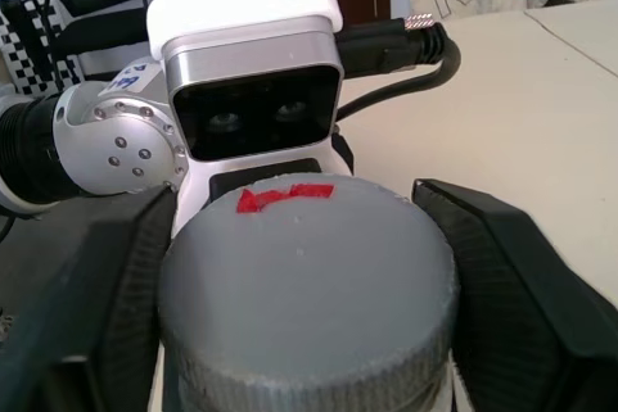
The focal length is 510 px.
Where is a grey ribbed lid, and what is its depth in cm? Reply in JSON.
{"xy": [307, 307], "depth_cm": 7.0}
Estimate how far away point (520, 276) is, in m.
0.069
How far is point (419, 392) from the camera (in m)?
0.068
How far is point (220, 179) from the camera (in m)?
0.148
